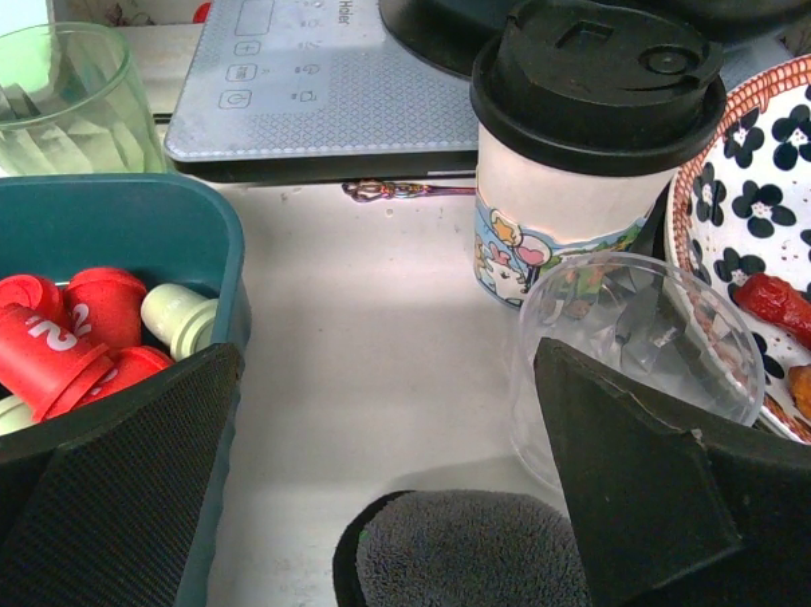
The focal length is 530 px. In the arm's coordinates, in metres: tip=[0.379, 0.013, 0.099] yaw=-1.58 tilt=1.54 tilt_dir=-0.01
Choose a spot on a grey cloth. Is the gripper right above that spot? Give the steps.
Grey cloth: pixel (469, 551)
Spot straight below the gripper: (383, 469)
Error right in the image ≈ 0.028 m
Error up in the image ≈ -0.042 m
Image right, in the arm's axes = (cos(yaw), sin(yaw)) = (cos(-1.58), sin(-1.58)) = (-0.009, -1.000)
Image up, in the arm's axes = (-sin(yaw), cos(yaw)) = (1.000, -0.009)
Move = error right × image right + error up × image up = 0.028 × (-0.009, -1.000) + (-0.042) × (1.000, -0.009) = (-0.042, -0.028) m
New position = tip + move = (0.379, 0.013) + (-0.042, -0.028) = (0.337, -0.015) m
Length of the move = √((-0.042)² + (-0.028)²) = 0.050 m
Lined up (within 0.02 m)? 0.050 ≥ 0.02, so no
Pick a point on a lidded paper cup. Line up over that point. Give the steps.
Lidded paper cup: pixel (583, 142)
Spot straight below the gripper: (383, 469)
Error right in the image ≈ 0.070 m
Error up in the image ≈ 0.064 m
Image right, in the arm's axes = (cos(yaw), sin(yaw)) = (cos(-1.58), sin(-1.58)) = (-0.009, -1.000)
Image up, in the arm's axes = (-sin(yaw), cos(yaw)) = (1.000, -0.009)
Move = error right × image right + error up × image up = 0.070 × (-0.009, -1.000) + 0.064 × (1.000, -0.009) = (0.063, -0.071) m
New position = tip + move = (0.379, 0.013) + (0.063, -0.071) = (0.442, -0.058) m
Length of the move = √(0.063² + (-0.071)²) = 0.095 m
Lined up before the move (within 0.02 m)? 0.095 ≥ 0.02, so no
